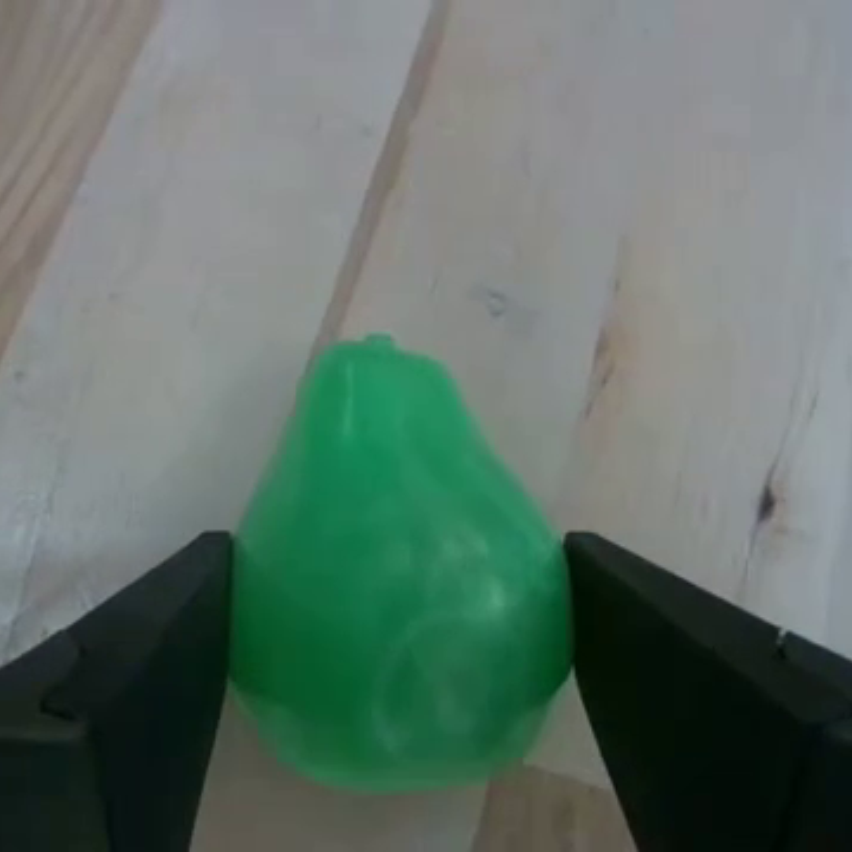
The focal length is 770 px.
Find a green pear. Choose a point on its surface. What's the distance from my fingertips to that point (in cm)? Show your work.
Where the fingertips would meet: pixel (409, 567), depth ≈ 11.0 cm
Green pear: pixel (396, 581), depth ≈ 8.7 cm
Ahead = object depth − fingertip depth = 8.7 − 11.0 = -2.3 cm
Right of the fingertips ≈ -0.4 cm
Down from the fingertips ≈ -0.2 cm
Distance = √(ahead² + right² + down²) = √((-2.3)² + (-0.4)² + (-0.2)²) = 2.3 cm
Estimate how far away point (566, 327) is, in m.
0.110
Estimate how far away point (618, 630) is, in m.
0.086
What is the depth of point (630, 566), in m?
0.092
